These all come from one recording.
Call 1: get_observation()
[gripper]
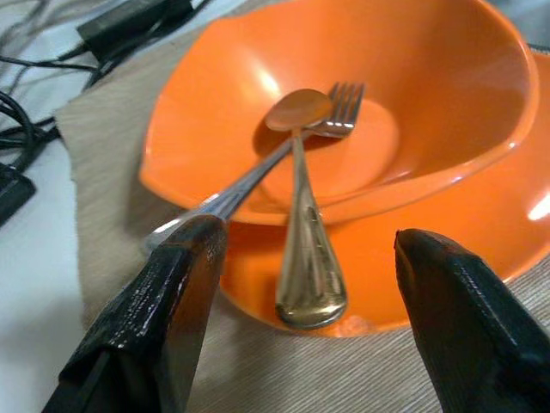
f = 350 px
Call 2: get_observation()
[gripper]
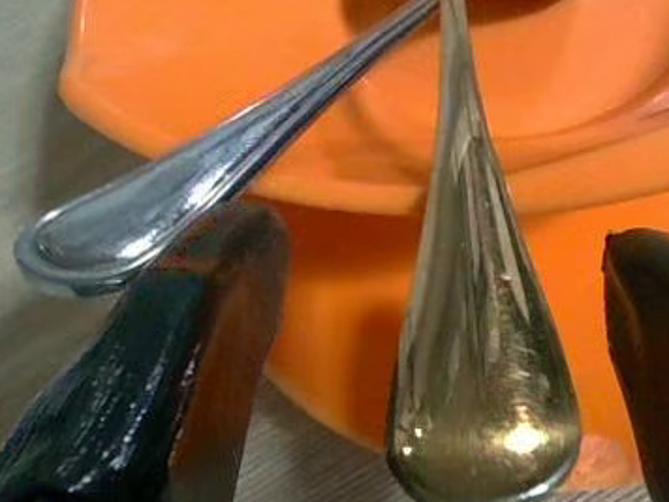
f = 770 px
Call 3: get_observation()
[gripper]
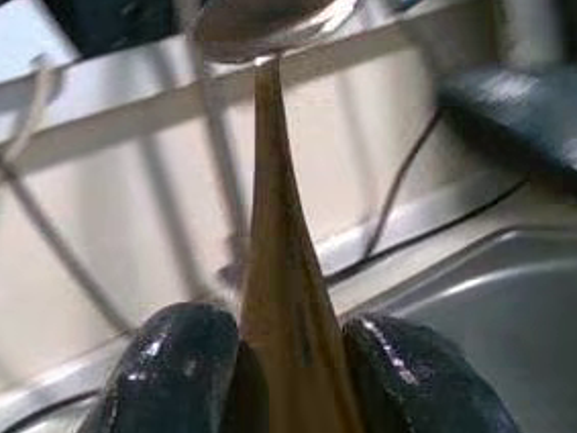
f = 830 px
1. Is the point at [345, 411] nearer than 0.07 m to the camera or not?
nope
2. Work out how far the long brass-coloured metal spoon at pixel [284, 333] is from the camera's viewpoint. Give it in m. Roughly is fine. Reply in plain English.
That's 0.10 m.
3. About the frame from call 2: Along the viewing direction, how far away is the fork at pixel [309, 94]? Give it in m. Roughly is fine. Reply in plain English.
The camera is 0.14 m from the fork at pixel [309, 94].
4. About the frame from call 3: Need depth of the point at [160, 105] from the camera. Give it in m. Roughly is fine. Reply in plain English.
Close to 0.60 m.
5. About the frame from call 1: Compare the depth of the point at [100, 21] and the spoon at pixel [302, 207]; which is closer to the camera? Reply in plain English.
That's the spoon at pixel [302, 207].
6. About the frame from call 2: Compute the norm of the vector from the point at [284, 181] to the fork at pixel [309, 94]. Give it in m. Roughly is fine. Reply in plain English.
Looks like 0.02 m.
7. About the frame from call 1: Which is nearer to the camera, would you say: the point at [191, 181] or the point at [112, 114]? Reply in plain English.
The point at [191, 181] is closer.
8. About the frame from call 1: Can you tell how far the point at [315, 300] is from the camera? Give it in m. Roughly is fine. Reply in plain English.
Approximately 0.10 m.
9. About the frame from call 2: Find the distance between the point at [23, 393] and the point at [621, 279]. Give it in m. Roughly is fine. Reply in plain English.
Approximately 0.15 m.
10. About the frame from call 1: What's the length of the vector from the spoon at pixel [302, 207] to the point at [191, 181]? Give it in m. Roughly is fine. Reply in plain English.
Estimated: 0.07 m.
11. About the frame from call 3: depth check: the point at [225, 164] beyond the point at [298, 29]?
yep
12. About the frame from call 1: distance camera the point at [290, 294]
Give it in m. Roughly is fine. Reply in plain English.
It's roughly 0.11 m from the lens.
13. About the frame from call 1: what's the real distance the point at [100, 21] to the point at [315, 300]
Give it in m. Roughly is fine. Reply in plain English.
Roughly 0.41 m in a straight line.
